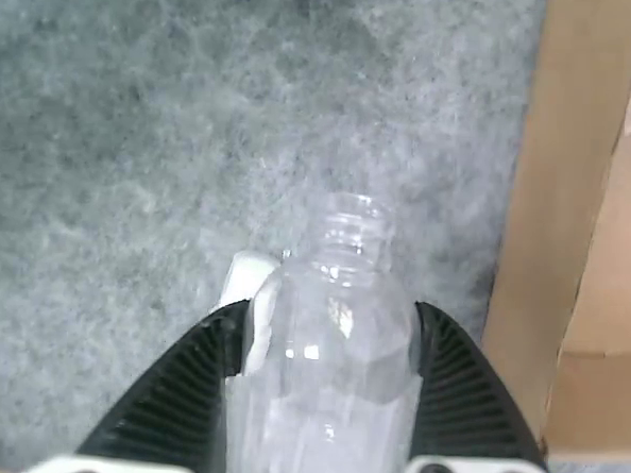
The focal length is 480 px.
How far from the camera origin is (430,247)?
0.177m

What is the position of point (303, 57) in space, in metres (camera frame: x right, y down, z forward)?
(-0.004, -0.056, 0.152)

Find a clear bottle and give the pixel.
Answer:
(345,337)

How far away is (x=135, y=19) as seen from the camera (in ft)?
0.483

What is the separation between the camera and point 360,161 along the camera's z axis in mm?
165

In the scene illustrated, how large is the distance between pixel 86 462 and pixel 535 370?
126 millimetres

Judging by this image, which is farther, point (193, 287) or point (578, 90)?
point (193, 287)

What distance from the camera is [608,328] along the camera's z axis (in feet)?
0.635

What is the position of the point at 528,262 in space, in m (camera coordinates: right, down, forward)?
(0.069, 0.008, 0.155)

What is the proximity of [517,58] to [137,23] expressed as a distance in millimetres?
119

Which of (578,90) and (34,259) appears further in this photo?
(34,259)

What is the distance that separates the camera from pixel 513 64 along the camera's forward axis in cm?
15.4

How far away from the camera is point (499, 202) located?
0.171 meters

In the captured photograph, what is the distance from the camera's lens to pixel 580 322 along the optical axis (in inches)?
7.56

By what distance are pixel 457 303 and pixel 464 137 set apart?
65mm

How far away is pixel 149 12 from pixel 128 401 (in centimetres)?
11.4

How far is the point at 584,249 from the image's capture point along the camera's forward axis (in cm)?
12.4
